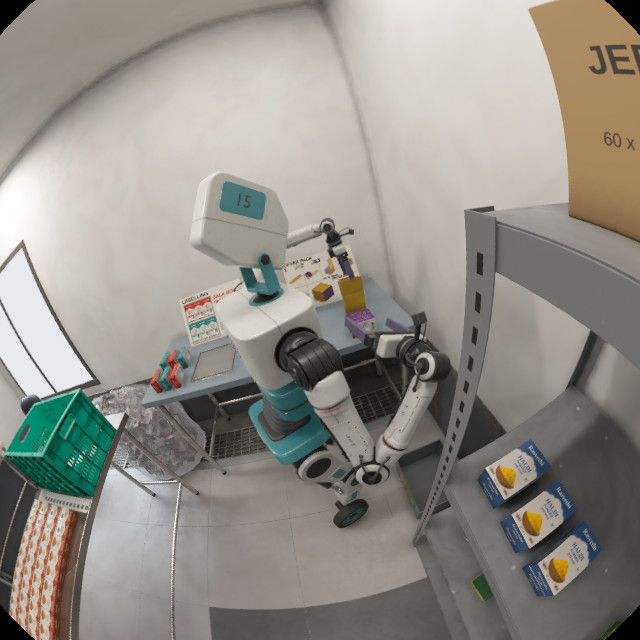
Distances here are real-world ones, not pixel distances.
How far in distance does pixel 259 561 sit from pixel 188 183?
218.1 centimetres

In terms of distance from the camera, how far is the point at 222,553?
1022 mm

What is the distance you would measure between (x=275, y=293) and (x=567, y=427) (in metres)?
0.811

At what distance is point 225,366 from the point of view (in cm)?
119.4

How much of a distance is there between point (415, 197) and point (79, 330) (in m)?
2.455

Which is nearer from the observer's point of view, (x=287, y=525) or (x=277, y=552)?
(x=277, y=552)

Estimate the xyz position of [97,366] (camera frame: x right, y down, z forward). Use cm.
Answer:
(-188.7, 39.4, 159.3)

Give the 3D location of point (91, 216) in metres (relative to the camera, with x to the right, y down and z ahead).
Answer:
(-1.465, -0.663, 1.099)

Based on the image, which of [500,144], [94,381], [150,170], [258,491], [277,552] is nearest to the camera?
[500,144]

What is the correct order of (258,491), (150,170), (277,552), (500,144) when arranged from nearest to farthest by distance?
(500,144) → (277,552) → (150,170) → (258,491)

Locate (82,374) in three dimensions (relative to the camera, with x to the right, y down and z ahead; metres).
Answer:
(-2.139, 0.491, 1.592)

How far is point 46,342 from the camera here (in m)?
1.370

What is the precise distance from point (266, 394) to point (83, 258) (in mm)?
1671

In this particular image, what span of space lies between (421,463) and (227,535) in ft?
4.234

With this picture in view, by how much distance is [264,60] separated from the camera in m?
0.899

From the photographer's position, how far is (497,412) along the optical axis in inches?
32.65

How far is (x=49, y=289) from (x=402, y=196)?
253.9 cm

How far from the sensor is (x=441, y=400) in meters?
1.384

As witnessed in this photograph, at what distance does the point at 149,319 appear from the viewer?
1519mm

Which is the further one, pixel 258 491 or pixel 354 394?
pixel 354 394

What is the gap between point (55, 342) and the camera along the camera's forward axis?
4.581ft

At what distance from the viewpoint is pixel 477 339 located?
22.0cm

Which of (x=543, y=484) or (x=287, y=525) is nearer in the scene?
(x=543, y=484)
